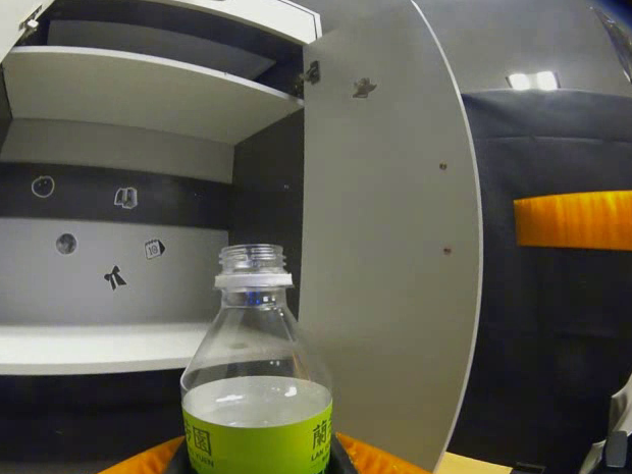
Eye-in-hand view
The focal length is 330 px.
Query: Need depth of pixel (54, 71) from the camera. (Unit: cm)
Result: 31.1cm.
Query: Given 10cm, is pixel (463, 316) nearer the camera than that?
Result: No.
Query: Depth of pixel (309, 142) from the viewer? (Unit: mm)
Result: 484mm.
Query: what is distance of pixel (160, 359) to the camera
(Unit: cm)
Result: 31.6cm.
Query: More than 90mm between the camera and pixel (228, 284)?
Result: Yes.
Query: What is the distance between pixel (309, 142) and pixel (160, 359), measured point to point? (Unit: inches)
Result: 15.8in.
